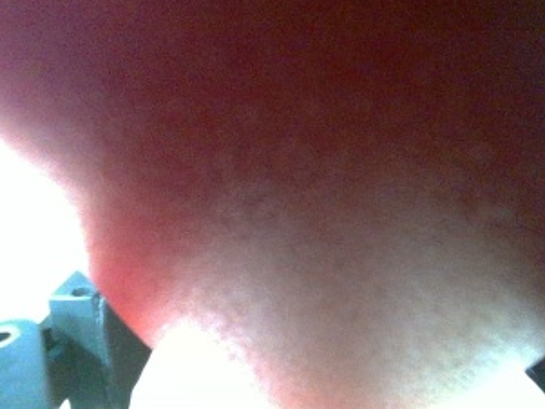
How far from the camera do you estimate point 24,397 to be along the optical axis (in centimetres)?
5.3

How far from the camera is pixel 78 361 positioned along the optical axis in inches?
2.88

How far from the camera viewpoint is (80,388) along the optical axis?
7.5cm

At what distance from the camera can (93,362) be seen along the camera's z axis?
0.073 metres
